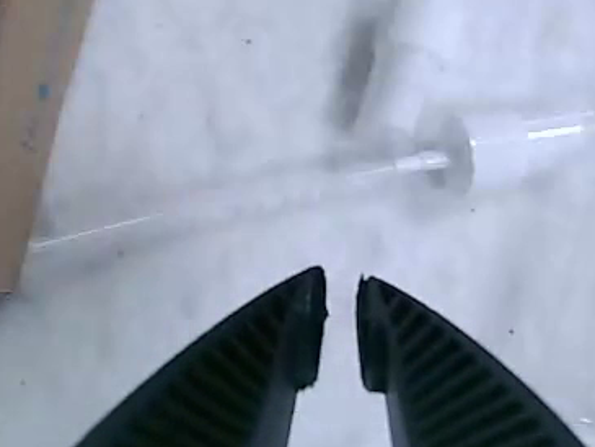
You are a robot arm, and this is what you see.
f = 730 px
Relative to the surface at (409, 302), how far back does the surface at (359, 28) sit (centimeters)?
9.1 cm.
What depth does the camera see the surface at (594, 106) at (centimeters)?
21.9 cm.
How far back from the lens is the surface at (365, 273) (centimeters)?
20.6 cm.
Am I right that the surface at (255, 302) is closer to the camera than the surface at (520, 18), or not?
Yep.
depth of the surface at (498, 141)
(in centimeters)
21.4 cm.
What is the direct line distance between the surface at (255, 302) and the surface at (498, 141) (centimeters)?
11.6 cm.
